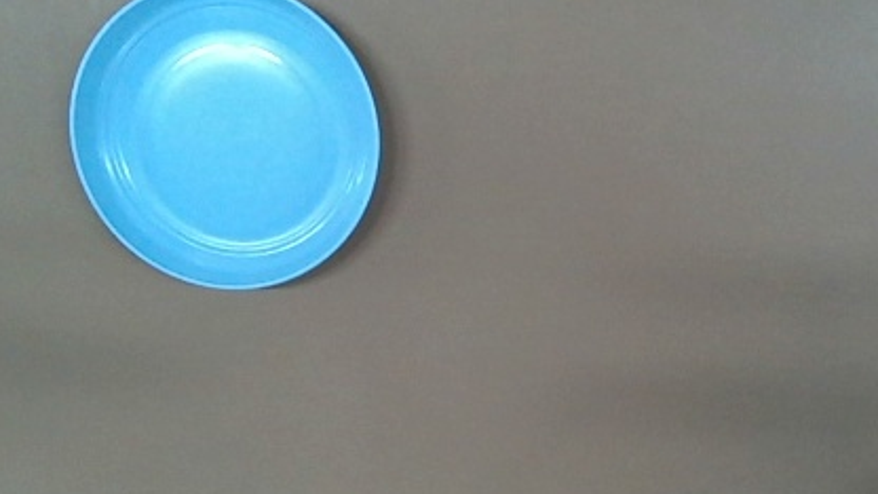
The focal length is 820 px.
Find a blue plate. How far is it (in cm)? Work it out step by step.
Position in the image: (224, 110)
Endpoints: (72, 133), (378, 133)
Apparent size = 378 - 72 = 306 px
Actual size ≈ 19.7 cm
Distance from the camera = focal length * actual size / apparent size = 820 * 19.7 / 306 = 52.8 cm
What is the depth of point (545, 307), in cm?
57.0
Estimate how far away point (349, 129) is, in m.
0.53
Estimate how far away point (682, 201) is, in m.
0.55
